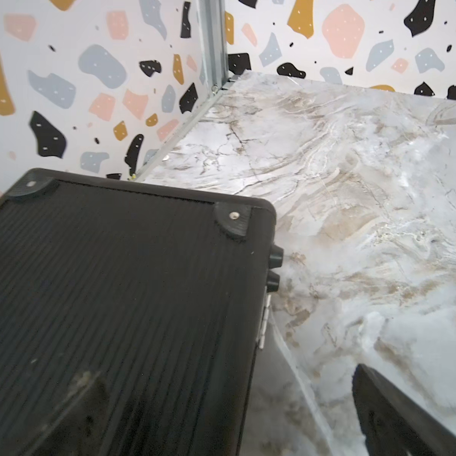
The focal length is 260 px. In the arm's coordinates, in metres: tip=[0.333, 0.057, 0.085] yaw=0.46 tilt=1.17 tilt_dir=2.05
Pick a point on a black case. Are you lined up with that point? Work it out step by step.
Black case: pixel (103, 276)
Going straight down, the gripper lands at: (231, 391)
Offset right in the image ≈ -0.070 m
Offset up in the image ≈ 0.053 m
Image right, in the arm's axes = (cos(yaw), sin(yaw)) = (cos(0.46), sin(0.46)) = (0.896, 0.444)
Image up, in the arm's axes = (-sin(yaw), cos(yaw)) = (-0.444, 0.896)
Move = offset right · image right + offset up · image up = -0.070 · (0.896, 0.444) + 0.053 · (-0.444, 0.896) = (-0.086, 0.016) m
Target = tip + move = (0.333, 0.057) + (-0.086, 0.016) = (0.247, 0.073) m
Distance to move = √((-0.086)² + 0.016²) = 0.087 m
Lined up (within 0.02 m)? 0.087 ≥ 0.02, so no
